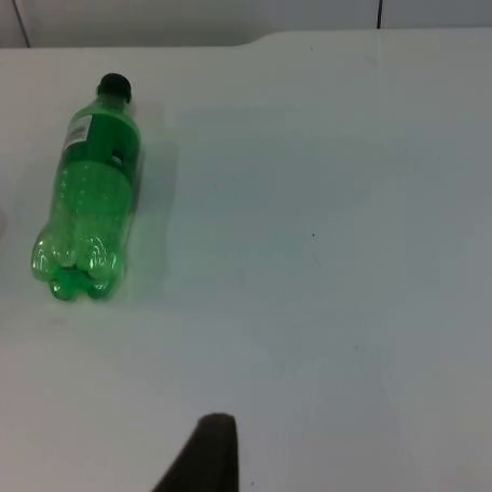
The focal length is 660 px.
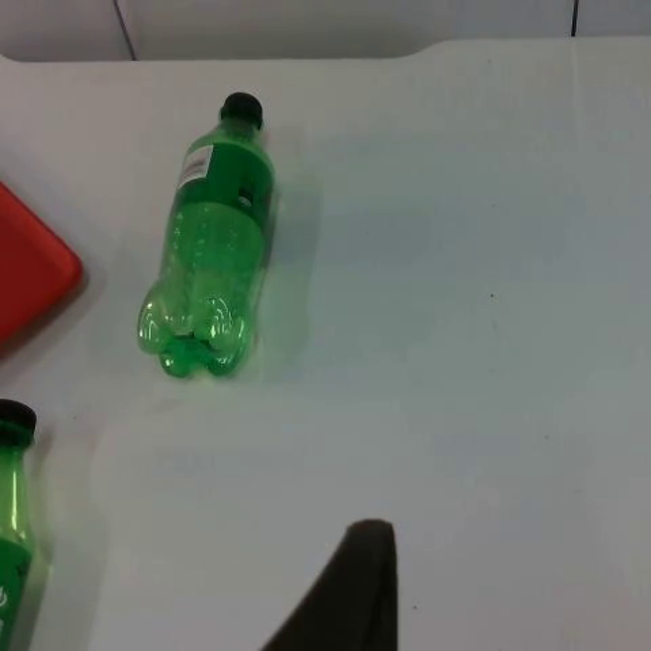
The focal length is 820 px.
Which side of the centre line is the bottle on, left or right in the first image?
Left
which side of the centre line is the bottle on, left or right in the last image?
Left
